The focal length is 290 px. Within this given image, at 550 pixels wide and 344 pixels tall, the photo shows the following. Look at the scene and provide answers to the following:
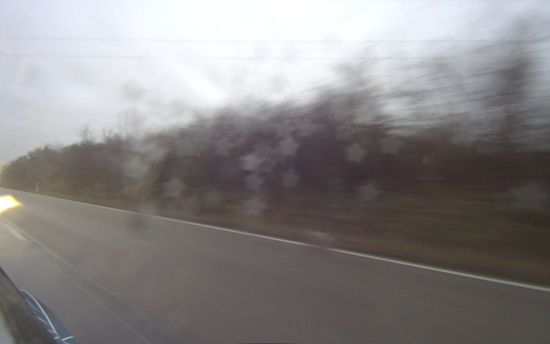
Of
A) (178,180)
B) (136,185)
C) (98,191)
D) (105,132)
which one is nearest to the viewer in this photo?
(178,180)

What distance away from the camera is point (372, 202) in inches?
357

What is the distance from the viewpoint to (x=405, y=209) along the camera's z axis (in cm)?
826

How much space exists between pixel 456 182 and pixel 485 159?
3.50 ft

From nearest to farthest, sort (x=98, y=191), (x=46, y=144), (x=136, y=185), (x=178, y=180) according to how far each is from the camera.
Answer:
1. (x=178, y=180)
2. (x=136, y=185)
3. (x=98, y=191)
4. (x=46, y=144)

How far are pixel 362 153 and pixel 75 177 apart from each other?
36268 millimetres

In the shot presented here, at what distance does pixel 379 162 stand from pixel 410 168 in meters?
1.09

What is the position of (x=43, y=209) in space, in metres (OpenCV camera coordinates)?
(-11.07, 1.83, 13.94)

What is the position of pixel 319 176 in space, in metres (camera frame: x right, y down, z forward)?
(1.86, 0.21, 10.88)

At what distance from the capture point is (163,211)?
488 inches

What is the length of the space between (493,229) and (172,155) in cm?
1973

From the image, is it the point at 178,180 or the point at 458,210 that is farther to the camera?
the point at 178,180

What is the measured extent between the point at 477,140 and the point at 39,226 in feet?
44.1

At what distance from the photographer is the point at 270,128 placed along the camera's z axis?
13246 millimetres

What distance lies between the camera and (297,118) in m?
13.3

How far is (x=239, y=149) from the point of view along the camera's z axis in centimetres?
1483

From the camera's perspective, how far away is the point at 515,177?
7.48m

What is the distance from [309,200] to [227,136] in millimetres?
6857

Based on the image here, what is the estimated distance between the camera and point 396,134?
365 inches

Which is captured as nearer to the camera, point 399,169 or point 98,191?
point 399,169

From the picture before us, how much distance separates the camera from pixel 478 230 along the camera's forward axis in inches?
266

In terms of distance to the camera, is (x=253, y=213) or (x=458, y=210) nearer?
(x=458, y=210)

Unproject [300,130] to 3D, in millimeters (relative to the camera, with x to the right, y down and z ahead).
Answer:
(1262, -1672, 12183)
